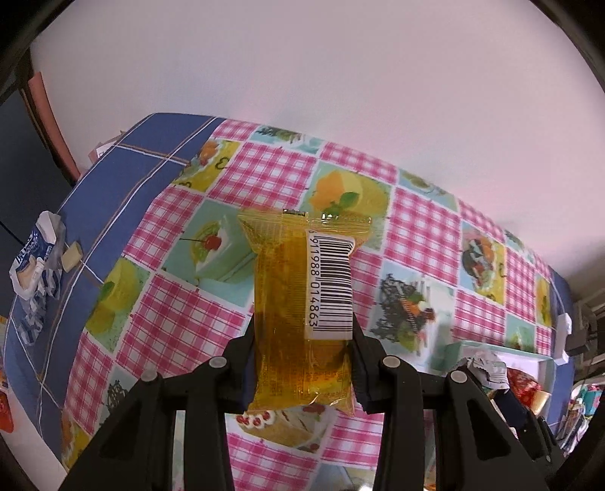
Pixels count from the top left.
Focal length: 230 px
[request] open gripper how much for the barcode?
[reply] I'd put it at 0.7 in.
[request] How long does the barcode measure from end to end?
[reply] That's around 1.8 in.
